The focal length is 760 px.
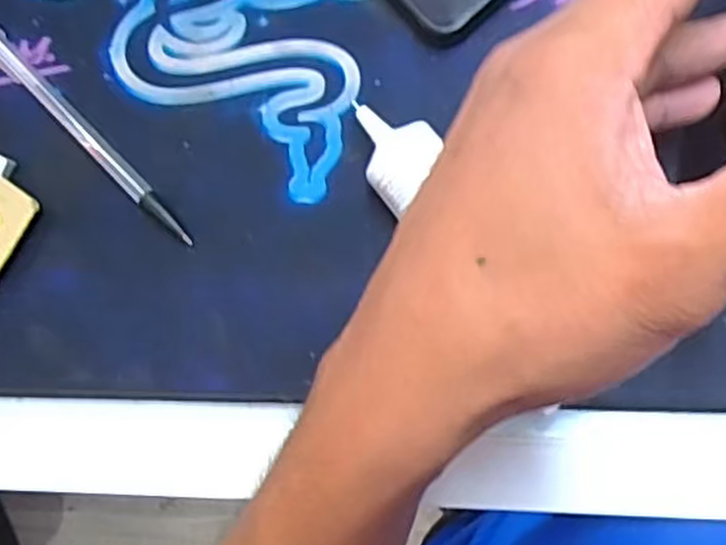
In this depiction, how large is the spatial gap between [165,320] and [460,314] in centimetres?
17.2

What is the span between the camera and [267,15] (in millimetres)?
324

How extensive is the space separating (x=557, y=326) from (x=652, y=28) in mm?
72

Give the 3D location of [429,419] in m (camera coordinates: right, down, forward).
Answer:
(0.016, 0.036, 0.183)

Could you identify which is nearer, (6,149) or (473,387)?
(473,387)

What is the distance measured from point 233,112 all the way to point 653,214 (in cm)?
20.3

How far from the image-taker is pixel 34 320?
327mm

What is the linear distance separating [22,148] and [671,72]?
0.258 meters

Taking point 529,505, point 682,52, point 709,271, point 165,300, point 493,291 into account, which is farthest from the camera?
point 165,300

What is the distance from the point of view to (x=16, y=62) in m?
0.336

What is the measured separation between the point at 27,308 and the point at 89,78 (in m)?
0.100

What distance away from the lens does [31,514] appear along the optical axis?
137.9 centimetres

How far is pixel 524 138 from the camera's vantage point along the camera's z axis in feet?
0.572

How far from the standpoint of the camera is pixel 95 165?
0.325 meters

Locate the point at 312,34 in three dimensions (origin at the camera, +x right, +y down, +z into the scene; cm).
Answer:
(-2.0, -9.5, 31.9)

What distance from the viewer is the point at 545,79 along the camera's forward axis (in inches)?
6.89

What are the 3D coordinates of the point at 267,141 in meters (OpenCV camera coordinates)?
(-0.038, -0.052, 0.316)

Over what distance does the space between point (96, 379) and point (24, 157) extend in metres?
0.099

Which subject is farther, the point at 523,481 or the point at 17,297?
the point at 17,297

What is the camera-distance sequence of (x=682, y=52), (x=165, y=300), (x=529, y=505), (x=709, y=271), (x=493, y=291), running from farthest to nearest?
(x=165, y=300), (x=529, y=505), (x=682, y=52), (x=493, y=291), (x=709, y=271)

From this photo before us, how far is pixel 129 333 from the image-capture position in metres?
0.318

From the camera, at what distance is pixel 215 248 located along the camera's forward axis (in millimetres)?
318

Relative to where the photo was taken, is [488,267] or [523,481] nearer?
[488,267]
